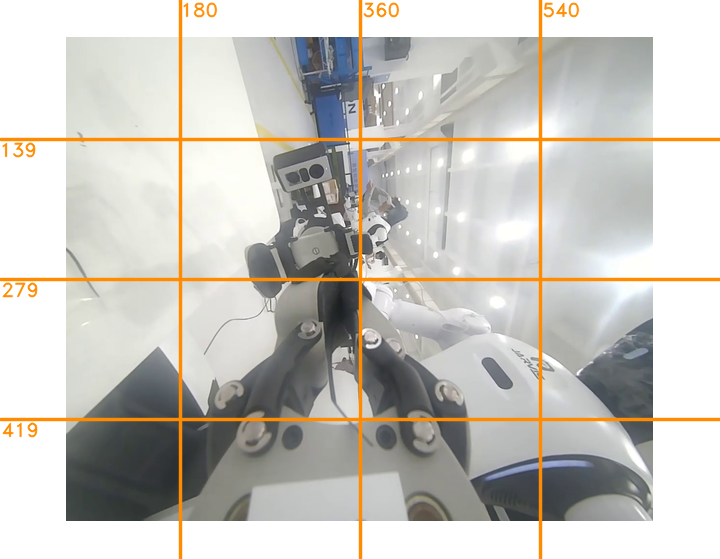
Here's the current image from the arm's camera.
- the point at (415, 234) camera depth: 7259 millimeters
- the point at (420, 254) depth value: 7232 millimeters
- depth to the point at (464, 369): 454 millimeters
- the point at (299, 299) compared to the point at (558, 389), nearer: The point at (299, 299)
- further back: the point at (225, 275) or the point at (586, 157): The point at (586, 157)
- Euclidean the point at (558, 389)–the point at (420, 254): 7109 millimeters
